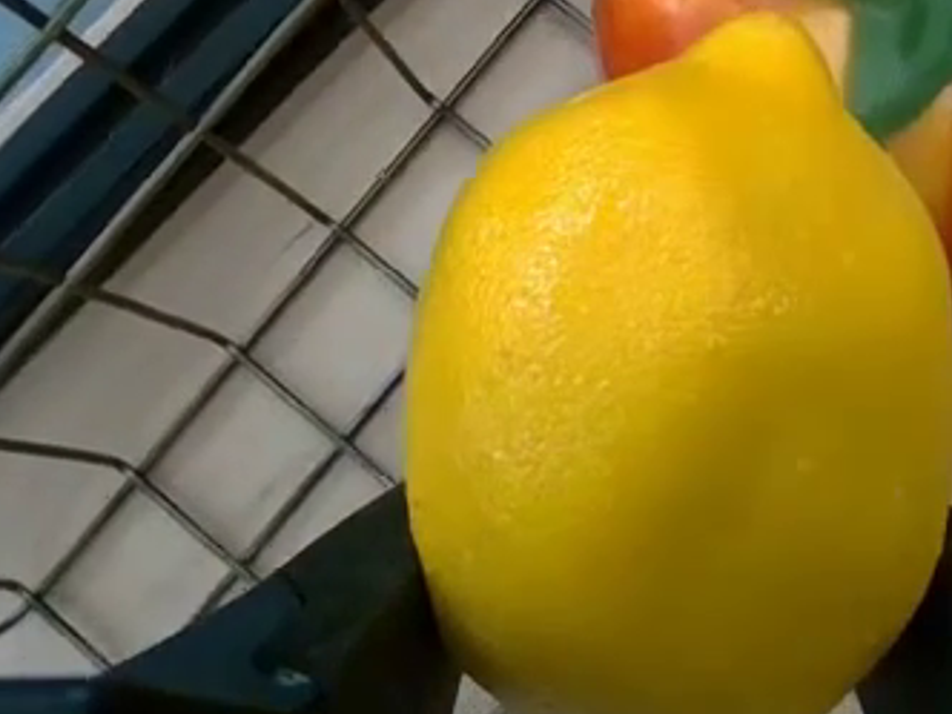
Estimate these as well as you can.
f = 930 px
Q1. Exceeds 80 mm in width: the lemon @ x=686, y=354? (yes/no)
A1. no

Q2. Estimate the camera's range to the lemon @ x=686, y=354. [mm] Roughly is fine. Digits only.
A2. 66

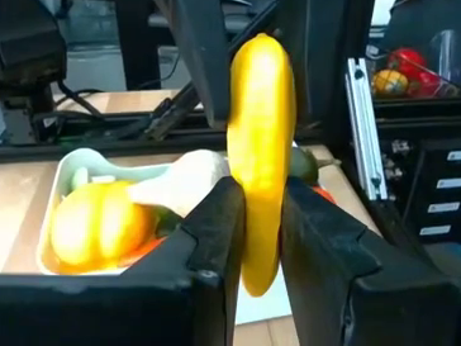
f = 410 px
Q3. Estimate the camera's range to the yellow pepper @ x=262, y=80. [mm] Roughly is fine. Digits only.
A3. 107

